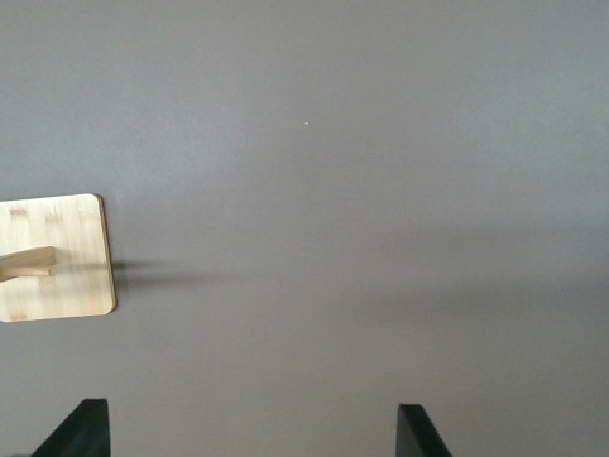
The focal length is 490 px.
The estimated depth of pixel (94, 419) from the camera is 13.4 cm.
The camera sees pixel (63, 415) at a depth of 65.1 cm.
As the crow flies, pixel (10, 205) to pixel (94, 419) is 58.4 cm.
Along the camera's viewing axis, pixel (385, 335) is 65.1 cm out.
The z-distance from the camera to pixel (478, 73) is 62.6 cm.
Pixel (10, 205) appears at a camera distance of 61.5 cm.
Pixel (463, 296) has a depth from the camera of 64.9 cm.
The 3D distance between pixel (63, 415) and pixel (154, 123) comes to 42.0 cm.
